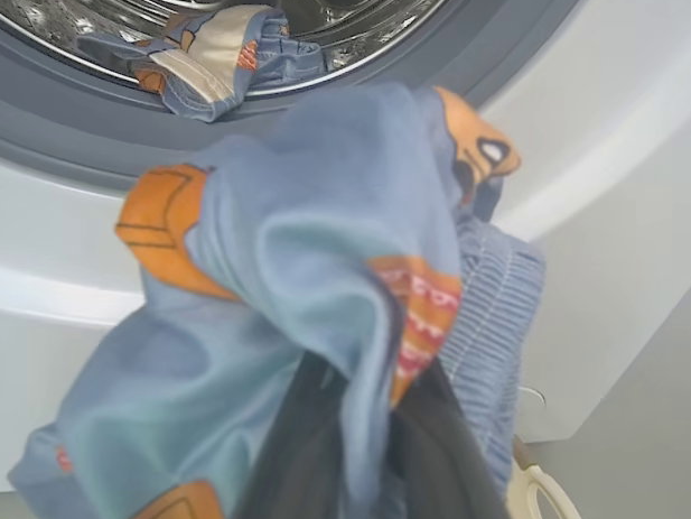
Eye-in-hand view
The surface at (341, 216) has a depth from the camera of 73 mm.
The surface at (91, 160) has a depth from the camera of 255 mm.
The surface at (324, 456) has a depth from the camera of 71 mm.
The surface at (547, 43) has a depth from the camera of 236 mm.
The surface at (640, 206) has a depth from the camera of 286 mm.
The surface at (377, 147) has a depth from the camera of 80 mm.
